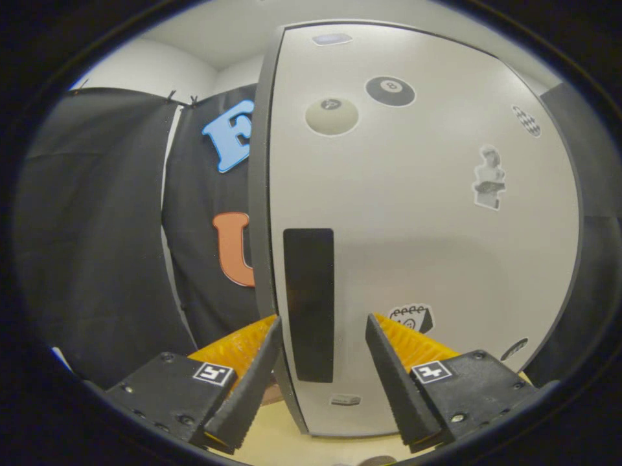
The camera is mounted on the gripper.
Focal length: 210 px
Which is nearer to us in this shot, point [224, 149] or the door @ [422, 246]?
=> Should be the door @ [422, 246].
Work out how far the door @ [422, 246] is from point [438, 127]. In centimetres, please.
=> I'd say 13.6 centimetres.
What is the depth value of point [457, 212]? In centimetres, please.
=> About 16.5 centimetres.
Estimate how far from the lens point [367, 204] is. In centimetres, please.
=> Estimated at 18.3 centimetres.
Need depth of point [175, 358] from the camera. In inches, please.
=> Roughly 2.6 inches.
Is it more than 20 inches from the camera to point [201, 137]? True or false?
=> true
